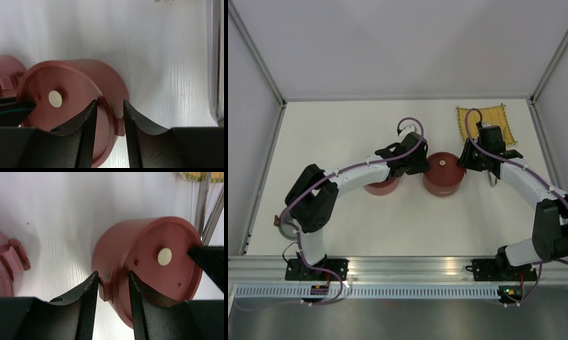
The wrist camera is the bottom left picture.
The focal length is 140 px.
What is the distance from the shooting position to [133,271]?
15.1 centimetres

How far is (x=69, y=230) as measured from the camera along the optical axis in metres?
0.198

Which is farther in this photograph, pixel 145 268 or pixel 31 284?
pixel 31 284

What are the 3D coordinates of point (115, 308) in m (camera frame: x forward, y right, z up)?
(0.144, 0.001, -0.054)

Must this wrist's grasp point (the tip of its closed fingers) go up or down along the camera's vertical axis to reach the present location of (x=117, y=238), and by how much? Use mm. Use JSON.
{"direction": "up", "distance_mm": 40}

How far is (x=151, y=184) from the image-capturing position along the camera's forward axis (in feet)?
0.798

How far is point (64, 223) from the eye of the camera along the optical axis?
19.3 cm

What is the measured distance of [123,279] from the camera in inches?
5.75

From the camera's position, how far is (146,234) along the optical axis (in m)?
0.149

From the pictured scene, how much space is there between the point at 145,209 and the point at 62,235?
0.153 meters

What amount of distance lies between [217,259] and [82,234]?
0.595ft

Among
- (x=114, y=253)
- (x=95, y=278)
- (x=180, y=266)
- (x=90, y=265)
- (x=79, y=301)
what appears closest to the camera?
(x=79, y=301)

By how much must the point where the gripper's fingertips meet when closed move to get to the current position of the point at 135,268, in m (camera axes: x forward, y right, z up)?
(0.003, 0.026, 0.005)

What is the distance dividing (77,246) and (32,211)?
7.4 cm

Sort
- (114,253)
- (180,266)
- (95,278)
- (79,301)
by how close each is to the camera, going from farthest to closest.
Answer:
(180,266)
(114,253)
(95,278)
(79,301)

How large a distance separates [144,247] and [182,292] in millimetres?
105

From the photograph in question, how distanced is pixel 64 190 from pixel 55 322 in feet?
0.597

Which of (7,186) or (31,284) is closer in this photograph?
(7,186)

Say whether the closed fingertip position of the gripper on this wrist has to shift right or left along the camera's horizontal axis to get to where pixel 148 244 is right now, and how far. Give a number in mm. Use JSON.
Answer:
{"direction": "right", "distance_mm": 41}

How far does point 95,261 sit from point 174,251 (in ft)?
0.360

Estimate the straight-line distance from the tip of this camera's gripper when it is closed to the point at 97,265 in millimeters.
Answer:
46

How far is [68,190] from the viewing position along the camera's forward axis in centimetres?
18.6

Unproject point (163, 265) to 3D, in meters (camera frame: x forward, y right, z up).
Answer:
(0.171, 0.062, -0.011)

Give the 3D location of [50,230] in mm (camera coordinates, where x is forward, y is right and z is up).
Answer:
(187, -86, 36)

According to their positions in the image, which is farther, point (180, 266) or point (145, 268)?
point (180, 266)

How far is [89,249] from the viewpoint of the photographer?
0.713ft

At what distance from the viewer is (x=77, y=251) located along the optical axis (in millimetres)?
210
